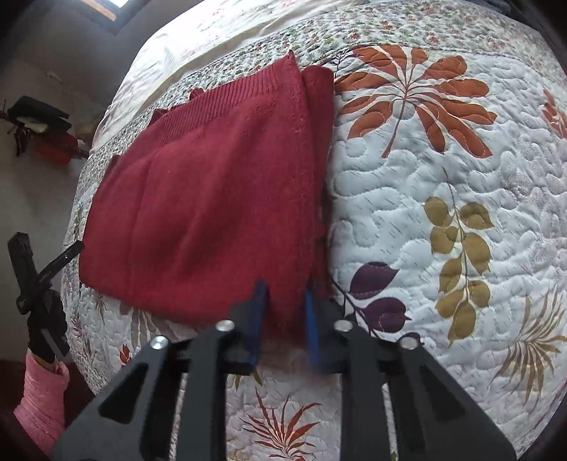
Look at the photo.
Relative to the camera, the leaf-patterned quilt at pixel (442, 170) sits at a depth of 11.8 cm.
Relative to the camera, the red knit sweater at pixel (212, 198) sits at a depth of 17.8 cm.
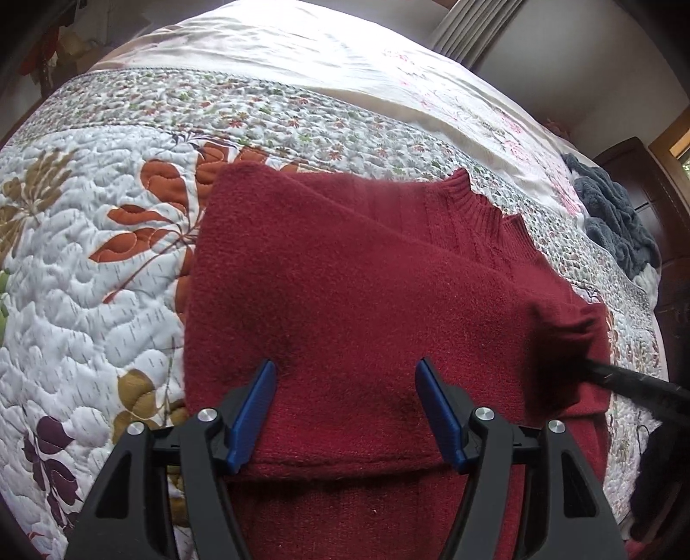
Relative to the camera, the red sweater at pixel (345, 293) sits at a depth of 13.9 cm.
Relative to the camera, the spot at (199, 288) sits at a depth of 11.1 cm.
